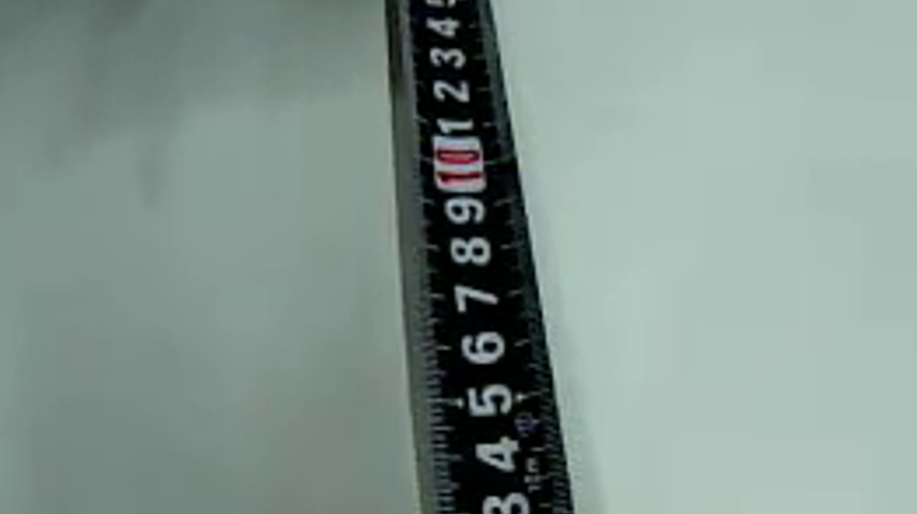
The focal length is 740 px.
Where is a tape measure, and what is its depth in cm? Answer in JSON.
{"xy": [498, 484], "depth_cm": 11.5}
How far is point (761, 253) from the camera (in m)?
0.151
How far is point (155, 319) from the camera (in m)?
0.151
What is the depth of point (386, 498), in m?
0.135
